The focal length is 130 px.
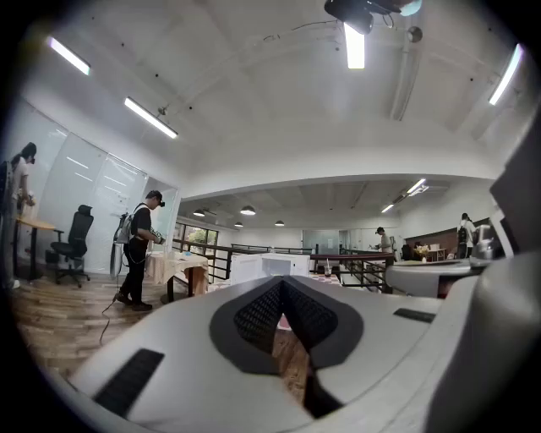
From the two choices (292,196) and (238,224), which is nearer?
(292,196)

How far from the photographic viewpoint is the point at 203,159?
3.127 meters

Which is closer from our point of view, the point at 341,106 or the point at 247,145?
the point at 341,106

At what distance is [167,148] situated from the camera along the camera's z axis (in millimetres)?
2404

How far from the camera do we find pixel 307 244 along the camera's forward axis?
5.810 m

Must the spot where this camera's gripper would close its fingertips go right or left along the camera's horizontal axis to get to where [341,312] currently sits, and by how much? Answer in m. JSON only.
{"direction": "right", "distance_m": 0.025}

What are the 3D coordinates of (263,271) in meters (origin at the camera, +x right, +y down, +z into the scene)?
(-0.138, 0.597, 1.210)

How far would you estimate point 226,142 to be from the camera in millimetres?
2855

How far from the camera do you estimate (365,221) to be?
508.4 centimetres

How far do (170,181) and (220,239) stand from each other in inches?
145.04

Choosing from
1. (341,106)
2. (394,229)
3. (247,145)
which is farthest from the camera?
(394,229)

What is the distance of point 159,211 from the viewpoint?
2.694 meters

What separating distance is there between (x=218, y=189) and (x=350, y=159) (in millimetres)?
2547

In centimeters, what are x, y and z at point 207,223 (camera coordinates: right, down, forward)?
(-317.2, 49.6, 536.7)

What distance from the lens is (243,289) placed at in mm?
80

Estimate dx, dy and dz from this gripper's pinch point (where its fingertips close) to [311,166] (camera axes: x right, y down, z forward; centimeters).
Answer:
(53.5, -79.2, 179.6)

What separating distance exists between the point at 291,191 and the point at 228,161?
8.405 feet

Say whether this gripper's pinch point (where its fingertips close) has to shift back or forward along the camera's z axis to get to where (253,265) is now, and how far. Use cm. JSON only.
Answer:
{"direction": "forward", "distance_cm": 90.8}

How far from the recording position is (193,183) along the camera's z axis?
120.34 inches

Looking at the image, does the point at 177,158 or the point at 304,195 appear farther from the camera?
the point at 304,195

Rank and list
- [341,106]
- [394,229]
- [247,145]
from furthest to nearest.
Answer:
1. [394,229]
2. [247,145]
3. [341,106]

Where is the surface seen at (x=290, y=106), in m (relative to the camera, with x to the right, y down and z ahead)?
(0.245, -1.976, 1.939)

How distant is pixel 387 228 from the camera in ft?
15.242

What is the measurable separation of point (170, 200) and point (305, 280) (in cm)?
399.5

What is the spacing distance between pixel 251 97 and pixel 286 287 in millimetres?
2787

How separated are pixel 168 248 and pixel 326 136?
435.6cm

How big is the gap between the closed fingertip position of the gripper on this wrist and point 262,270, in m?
1.212
